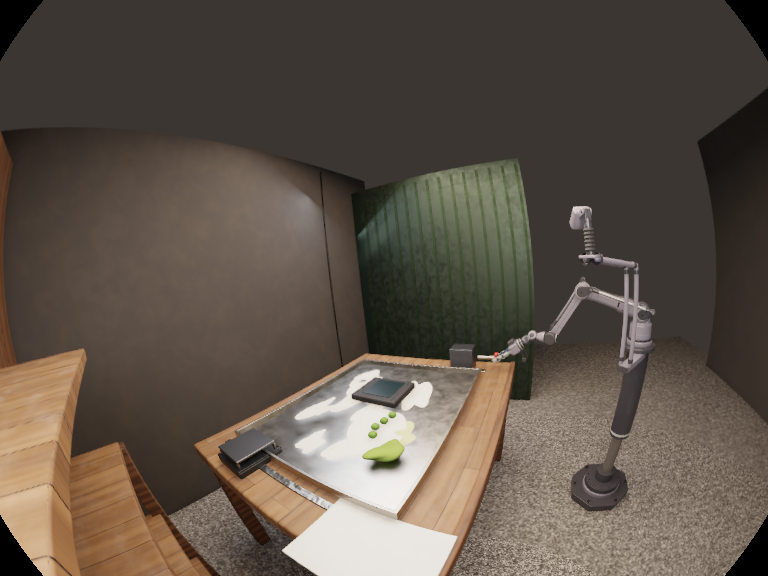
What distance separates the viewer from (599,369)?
217.9 centimetres

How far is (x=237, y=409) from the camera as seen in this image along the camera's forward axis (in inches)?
58.39

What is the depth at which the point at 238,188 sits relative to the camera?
62.00 inches

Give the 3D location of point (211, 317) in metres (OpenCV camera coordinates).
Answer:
(-1.055, 0.180, 1.406)

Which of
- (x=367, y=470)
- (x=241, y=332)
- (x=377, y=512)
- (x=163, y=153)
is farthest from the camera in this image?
(x=241, y=332)

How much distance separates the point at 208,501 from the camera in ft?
3.501

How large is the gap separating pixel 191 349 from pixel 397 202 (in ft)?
6.833

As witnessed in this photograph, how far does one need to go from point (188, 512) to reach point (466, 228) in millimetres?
2958

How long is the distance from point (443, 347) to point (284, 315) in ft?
4.683

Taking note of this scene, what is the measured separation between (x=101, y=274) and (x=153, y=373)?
1.975ft

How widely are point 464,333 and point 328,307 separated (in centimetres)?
123.1

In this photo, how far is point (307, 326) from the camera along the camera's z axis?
6.950 ft

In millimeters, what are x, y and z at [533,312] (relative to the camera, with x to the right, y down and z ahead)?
(1224, 201, 1963)

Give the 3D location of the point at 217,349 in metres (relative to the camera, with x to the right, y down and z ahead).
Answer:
(-1.035, 0.382, 1.422)

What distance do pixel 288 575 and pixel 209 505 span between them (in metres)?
0.751

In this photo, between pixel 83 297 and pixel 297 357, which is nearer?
pixel 83 297

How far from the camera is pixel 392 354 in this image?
2.706 meters

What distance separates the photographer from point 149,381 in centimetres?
100.6

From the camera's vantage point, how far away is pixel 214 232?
4.708ft

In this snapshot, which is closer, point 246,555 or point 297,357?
point 246,555

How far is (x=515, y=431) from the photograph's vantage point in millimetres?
1663

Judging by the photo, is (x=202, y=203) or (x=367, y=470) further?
(x=202, y=203)

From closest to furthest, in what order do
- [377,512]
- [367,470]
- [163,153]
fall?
1. [377,512]
2. [367,470]
3. [163,153]
